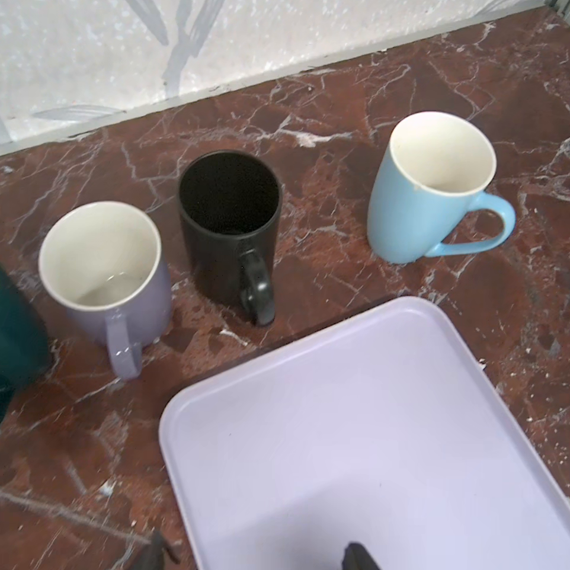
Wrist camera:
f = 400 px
If the lavender mug at (103, 271) slides right in the image, does the sideways gap between it and the black mug at (230, 197) get smaller?
1: no 2: yes
2
Which edge of the image, left or right, should be trimmed inward to remove the lavender mug at (103, 271) while keeping the black mug at (230, 197)?
1: right 2: left
2
